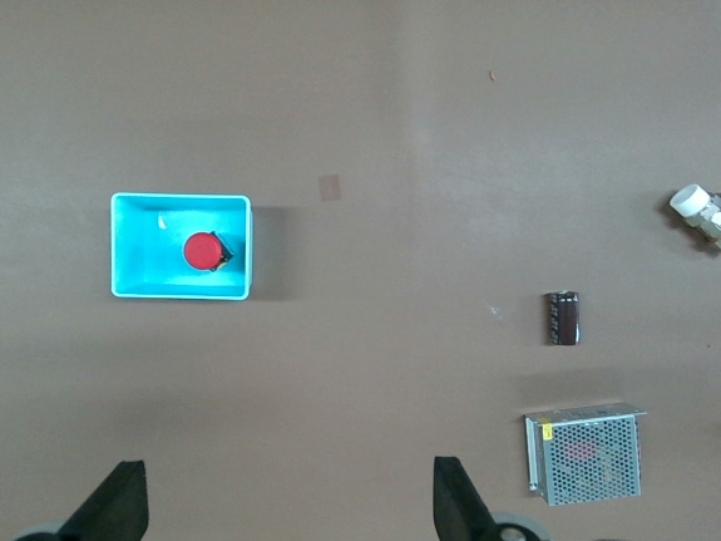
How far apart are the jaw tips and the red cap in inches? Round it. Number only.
14

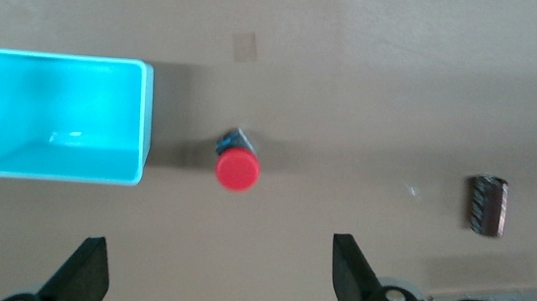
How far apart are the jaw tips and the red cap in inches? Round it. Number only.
6

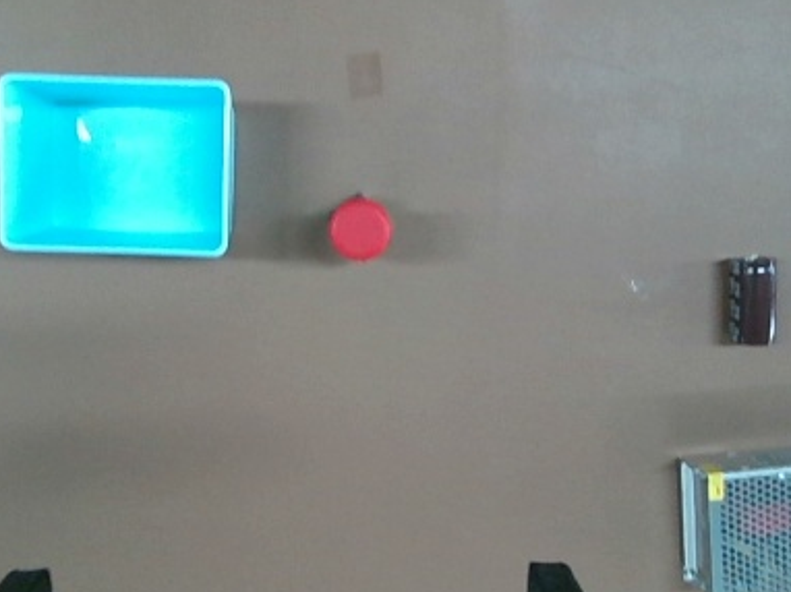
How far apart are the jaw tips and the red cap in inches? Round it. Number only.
14

